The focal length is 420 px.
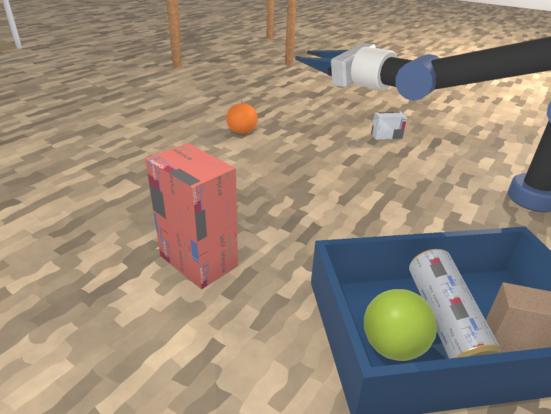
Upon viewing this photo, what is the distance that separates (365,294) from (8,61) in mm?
1425

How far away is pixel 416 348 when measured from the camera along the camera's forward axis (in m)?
0.450

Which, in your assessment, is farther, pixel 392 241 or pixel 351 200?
pixel 351 200

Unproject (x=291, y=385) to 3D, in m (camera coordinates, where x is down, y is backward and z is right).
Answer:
(0.193, -0.461, 0.018)

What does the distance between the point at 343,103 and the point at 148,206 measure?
0.667 meters

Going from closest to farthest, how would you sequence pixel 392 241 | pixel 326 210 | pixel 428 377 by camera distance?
pixel 428 377
pixel 392 241
pixel 326 210

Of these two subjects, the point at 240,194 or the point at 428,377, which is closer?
the point at 428,377

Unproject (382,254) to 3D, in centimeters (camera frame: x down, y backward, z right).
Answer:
(6.4, -56.8, 14.3)

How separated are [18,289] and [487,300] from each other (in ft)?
2.054

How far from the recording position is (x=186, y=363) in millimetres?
478

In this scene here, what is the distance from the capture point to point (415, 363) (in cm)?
40.1

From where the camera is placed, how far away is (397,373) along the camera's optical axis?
39.1 cm

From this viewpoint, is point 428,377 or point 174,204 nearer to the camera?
point 428,377

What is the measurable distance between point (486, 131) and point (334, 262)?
2.330 feet

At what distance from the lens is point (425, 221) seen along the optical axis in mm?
723

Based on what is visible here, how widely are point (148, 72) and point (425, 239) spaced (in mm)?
1096

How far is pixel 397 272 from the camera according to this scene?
59.2cm

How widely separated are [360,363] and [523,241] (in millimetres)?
334

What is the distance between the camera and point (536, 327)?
46.6 cm

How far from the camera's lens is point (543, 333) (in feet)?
1.536

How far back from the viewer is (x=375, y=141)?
98.0 cm

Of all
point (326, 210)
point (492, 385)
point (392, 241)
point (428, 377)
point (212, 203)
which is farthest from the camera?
point (326, 210)

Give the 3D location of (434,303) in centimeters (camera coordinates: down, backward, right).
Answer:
(11.2, -49.0, 18.3)
